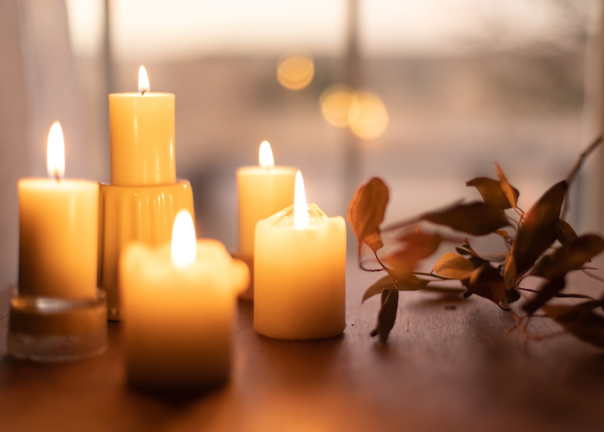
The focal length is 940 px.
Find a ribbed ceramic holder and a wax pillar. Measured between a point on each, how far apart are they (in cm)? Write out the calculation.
Ribbed ceramic holder: at (134, 225), depth: about 72.2 cm
Wax pillar: at (57, 231), depth: about 63.7 cm
Difference in the image plane: about 3.8 cm
Depth difference = 72.2 - 63.7 = 8.5 cm
Distance = sqrt(difference in the image plane^2 + depth difference^2) = sqrt(3.8^2 + 8.5^2) = 9.3 cm
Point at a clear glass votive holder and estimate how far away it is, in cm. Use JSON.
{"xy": [57, 328], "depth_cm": 63.1}
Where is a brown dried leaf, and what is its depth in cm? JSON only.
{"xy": [537, 230], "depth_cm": 64.3}
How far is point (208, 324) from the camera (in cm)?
58.6
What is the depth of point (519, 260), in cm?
64.6
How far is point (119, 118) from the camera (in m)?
0.73
